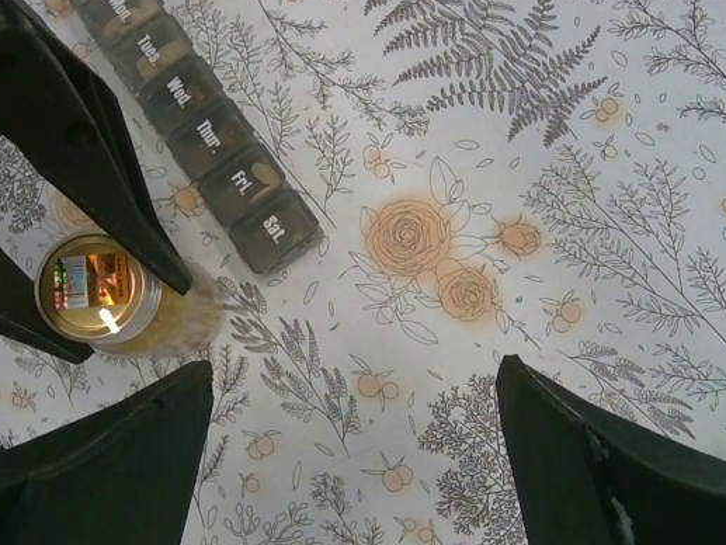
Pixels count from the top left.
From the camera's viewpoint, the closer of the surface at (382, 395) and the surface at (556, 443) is the surface at (556, 443).
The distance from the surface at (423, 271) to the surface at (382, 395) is 6.5 centimeters.
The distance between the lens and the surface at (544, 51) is 29.5 centimeters.
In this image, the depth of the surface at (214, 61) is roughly 30.5 centimeters.
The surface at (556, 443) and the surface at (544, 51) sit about 24.9 centimeters from each other.
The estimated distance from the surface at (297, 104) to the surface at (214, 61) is 5.3 centimeters.
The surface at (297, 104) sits 29.8 centimeters from the camera.
